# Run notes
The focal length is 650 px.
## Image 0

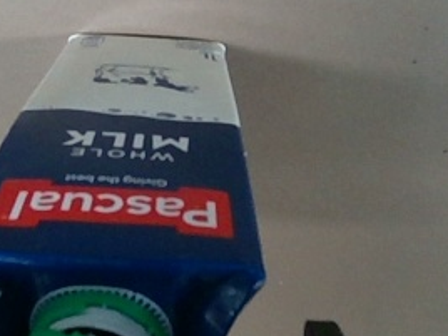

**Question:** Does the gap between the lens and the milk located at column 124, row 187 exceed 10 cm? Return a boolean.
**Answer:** true

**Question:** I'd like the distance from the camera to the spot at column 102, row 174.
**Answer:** roughly 16.9 cm

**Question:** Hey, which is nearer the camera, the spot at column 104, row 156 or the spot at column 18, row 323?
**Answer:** the spot at column 18, row 323

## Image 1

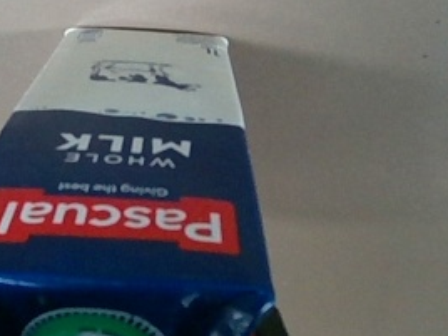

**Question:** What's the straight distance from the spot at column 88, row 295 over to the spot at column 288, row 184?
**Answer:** roughly 21.8 cm

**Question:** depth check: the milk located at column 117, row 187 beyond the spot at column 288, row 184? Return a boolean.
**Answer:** false

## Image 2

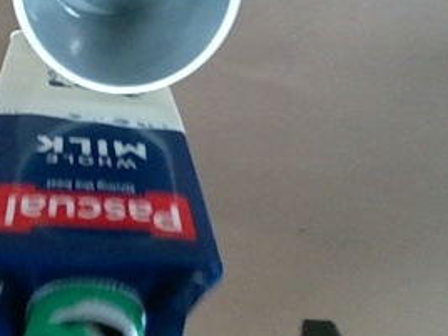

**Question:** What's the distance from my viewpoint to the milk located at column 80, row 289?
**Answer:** roughly 15.4 cm

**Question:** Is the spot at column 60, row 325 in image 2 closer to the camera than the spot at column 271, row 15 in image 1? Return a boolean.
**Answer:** true

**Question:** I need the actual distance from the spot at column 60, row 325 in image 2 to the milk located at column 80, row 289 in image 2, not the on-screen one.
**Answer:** roughly 0.9 cm

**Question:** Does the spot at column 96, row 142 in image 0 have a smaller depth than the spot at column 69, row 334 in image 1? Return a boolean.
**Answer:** false

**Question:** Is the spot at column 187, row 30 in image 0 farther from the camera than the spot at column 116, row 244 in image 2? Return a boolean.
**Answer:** true

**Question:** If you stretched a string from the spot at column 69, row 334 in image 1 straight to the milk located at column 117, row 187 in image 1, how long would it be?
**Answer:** roughly 4.4 cm

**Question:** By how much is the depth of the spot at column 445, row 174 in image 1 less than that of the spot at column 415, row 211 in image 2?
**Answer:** 9.0 cm

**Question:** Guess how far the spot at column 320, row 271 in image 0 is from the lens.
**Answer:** roughly 37.0 cm

